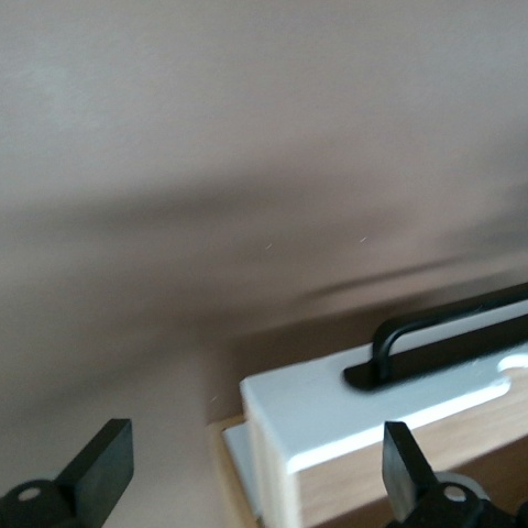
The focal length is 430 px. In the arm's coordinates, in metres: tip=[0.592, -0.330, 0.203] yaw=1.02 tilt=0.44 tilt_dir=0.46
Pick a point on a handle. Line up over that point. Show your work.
Handle: at (394, 329)
Where the gripper would land: (177, 272)
Error right in the picture ≈ 0.114 m
Error up in the picture ≈ -0.012 m
Picture right, in the arm's axes = (cos(yaw), sin(yaw)) = (cos(1.02), sin(1.02)) = (0.523, 0.852)
Picture up, in the arm's axes = (-sin(yaw), cos(yaw)) = (-0.852, 0.523)
Move = error right × picture right + error up × picture up = 0.114 × (0.523, 0.852) + (-0.012) × (-0.852, 0.523) = (0.070, 0.091) m
Target = tip + move = (0.592, -0.330) + (0.070, 0.091) = (0.662, -0.239) m
Length of the move = √(0.070² + 0.091²) = 0.115 m
Lined up before moving (within 0.02 m)? 0.115 ≥ 0.02, so no
